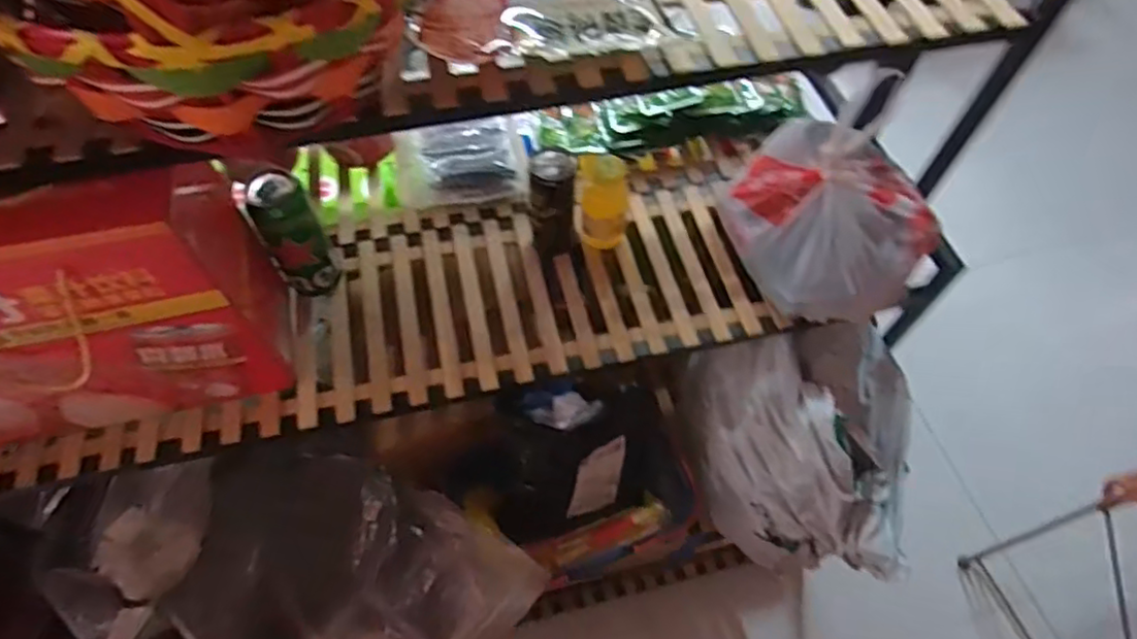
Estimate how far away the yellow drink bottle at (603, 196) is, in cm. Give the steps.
Endpoints: (603, 154), (603, 250)
Actual size ~ 11.8 cm
Apparent size = 250 - 154 = 96 px
Focal length ~ 660 px
Depth = focal length * actual size / apparent size = 660 * 11.8 / 96 = 81.1 cm
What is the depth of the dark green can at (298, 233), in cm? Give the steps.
Endpoints: (260, 173), (322, 296)
Actual size ~ 15.5 cm
Apparent size = sqrt((322 - 260)**2 + (296 - 173)**2) = 138 px
Depth = focal length * actual size / apparent size = 660 * 15.5 / 138 = 74.1 cm
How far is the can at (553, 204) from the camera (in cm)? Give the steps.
Endpoints: (552, 149), (552, 257)
Actual size ~ 13.1 cm
Apparent size = 257 - 149 = 108 px
Depth = focal length * actual size / apparent size = 660 * 13.1 / 108 = 80.1 cm
